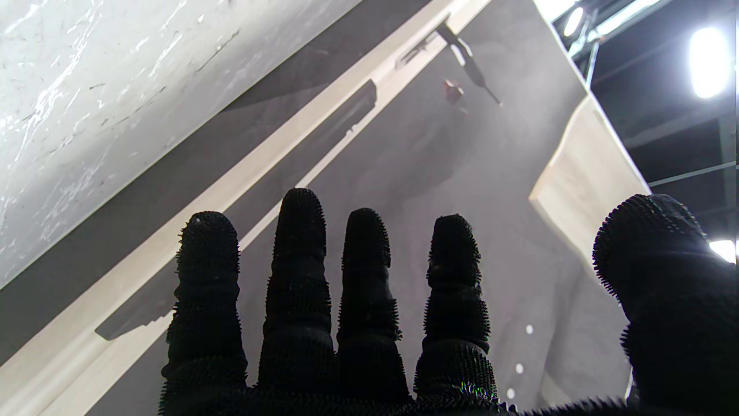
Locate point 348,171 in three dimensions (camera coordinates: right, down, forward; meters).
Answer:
(-0.030, -0.075, 0.592)

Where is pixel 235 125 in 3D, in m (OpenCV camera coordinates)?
(-0.207, -0.139, 0.507)

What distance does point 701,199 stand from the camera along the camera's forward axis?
101.80 inches

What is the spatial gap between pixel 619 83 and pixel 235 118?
3707 millimetres

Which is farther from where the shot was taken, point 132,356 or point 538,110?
point 538,110

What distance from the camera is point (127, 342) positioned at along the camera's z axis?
15.04 inches

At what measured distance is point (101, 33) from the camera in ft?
0.707

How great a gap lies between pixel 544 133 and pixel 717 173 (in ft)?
9.372

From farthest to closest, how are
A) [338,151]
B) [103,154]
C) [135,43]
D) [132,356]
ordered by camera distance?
[338,151], [132,356], [103,154], [135,43]

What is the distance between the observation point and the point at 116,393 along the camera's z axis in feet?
1.201

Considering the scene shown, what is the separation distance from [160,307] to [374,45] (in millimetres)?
614

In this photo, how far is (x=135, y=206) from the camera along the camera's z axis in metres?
0.416

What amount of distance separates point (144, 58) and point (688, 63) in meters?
3.823

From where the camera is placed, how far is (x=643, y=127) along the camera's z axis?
2831 mm

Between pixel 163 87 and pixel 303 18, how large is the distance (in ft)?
0.846

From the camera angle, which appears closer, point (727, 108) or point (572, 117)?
point (572, 117)

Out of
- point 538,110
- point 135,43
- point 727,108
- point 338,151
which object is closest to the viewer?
point 135,43

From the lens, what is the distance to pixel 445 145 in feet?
2.337

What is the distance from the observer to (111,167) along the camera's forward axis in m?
0.357

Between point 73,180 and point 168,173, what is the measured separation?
131 millimetres

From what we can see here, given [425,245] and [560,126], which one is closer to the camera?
[425,245]

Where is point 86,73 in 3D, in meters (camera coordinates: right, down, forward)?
(-0.207, -0.103, 0.232)

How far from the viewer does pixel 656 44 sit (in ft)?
8.829
